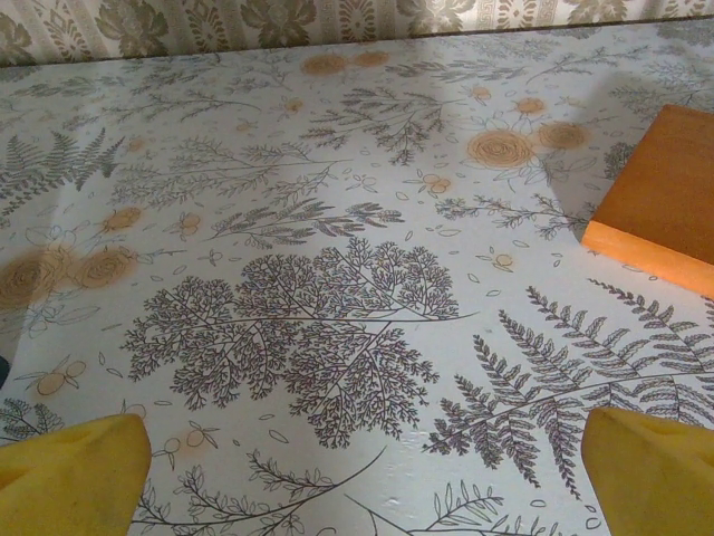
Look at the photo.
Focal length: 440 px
[request] hey which is further back, pixel (456, 447) or pixel (575, 336)
[reply] Looks like pixel (575, 336).
[request] hey which is further back, pixel (393, 130) or pixel (213, 434)
[reply] Looks like pixel (393, 130).
[request] hey which is further back, pixel (259, 287) or pixel (318, 367)
[reply] Looks like pixel (259, 287).
[request] How far does pixel (555, 70) lie from the point of view of this shot?
[reply] 33.0 cm from the camera.
[request] how far is pixel (456, 447) from pixel (318, 367) in real life
[reply] Roughly 6.4 cm in a straight line.
